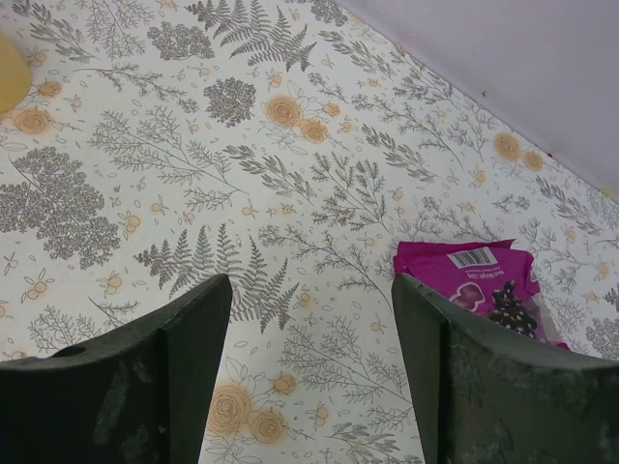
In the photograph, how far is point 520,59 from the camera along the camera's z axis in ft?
1.44

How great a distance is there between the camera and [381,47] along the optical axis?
1.597ft

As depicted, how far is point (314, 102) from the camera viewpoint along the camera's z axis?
0.44m

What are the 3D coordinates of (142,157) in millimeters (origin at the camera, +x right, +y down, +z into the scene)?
(-173, -80, 382)

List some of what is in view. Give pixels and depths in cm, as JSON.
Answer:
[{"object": "magenta packet", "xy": [474, 280], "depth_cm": 35.0}]

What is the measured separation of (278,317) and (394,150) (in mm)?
237

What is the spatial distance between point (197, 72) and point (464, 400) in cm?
43.5

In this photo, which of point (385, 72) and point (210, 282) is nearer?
point (210, 282)

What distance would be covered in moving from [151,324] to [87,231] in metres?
0.31

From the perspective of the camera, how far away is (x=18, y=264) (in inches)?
13.09

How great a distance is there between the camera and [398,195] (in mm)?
434

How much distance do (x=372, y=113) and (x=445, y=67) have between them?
0.444 feet

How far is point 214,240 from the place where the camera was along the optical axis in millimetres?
376

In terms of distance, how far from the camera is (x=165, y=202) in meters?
0.38

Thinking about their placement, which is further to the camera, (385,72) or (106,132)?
(385,72)

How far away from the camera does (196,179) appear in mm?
388

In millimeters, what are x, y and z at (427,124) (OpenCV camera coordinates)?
(143, -139, 470)
